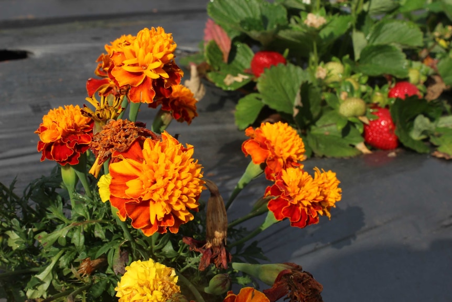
Question: would the green strawberry leaf @ (333, 137) be more than 6.6 centimeters across
1. Yes
2. No
Answer: 2

Question: Tell me the distance from the viewpoint to the green strawberry leaf @ (333, 137).
1. 39 centimeters
2. 59 centimeters
Answer: 2

Question: Edge to edge, how wide is the yellow marigold flower @ (155, 185)?
1. 9 centimeters
2. 5 centimeters
3. 2 centimeters
Answer: 2

Question: Straight-line distance, the red ripe strawberry @ (381, 130) to the strawberry leaf @ (382, 61)?
1. 7 centimeters
2. 3 centimeters
Answer: 1

